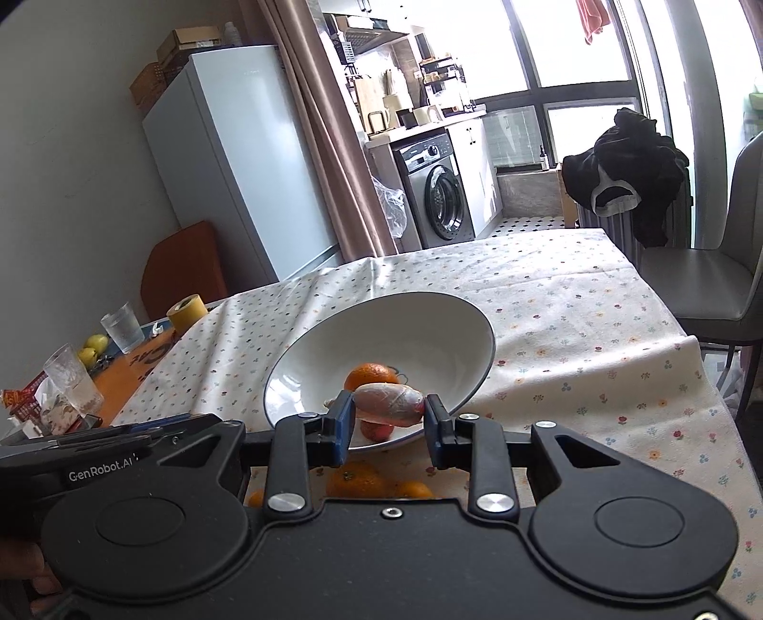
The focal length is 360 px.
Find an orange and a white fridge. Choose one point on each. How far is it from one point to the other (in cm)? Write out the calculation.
Orange: at (366, 373), depth ≈ 27.5 cm
White fridge: at (223, 132), depth ≈ 92.5 cm
Offset across the image ≈ 80.1 cm
Depth offset = 92.5 - 27.5 = 65.0 cm
Straight-line distance = √(offset across the image² + depth offset²) = √(80.1² + 65.0²) = 103.2 cm
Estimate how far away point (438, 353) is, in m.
0.325
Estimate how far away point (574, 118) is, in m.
2.149
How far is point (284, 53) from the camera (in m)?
1.031
